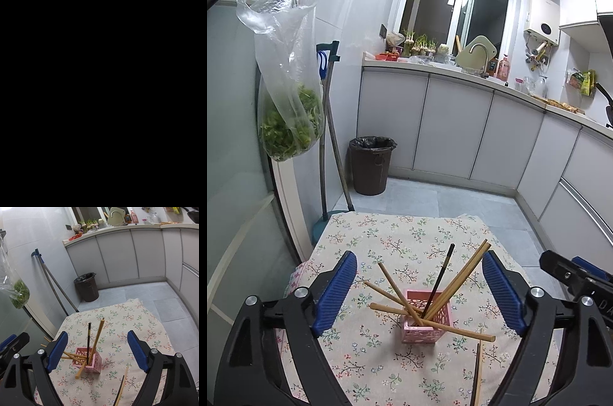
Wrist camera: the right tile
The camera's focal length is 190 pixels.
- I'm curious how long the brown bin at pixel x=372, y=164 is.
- 0.378 metres.
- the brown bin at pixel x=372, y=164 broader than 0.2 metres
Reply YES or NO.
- YES.
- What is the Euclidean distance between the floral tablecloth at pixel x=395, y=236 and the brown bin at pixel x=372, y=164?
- 0.615 metres.
